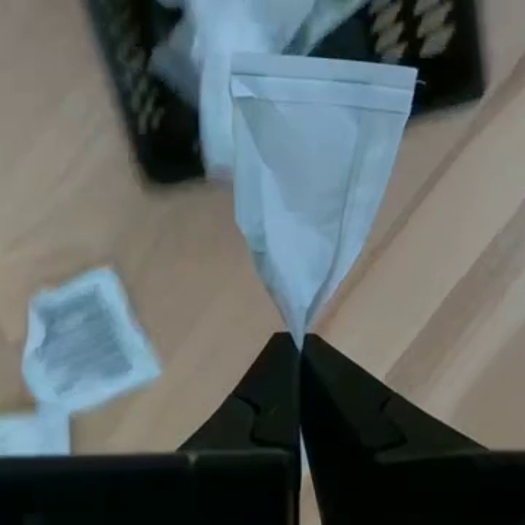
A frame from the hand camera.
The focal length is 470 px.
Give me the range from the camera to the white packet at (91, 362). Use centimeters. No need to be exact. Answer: 20
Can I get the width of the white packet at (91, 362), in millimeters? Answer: 50
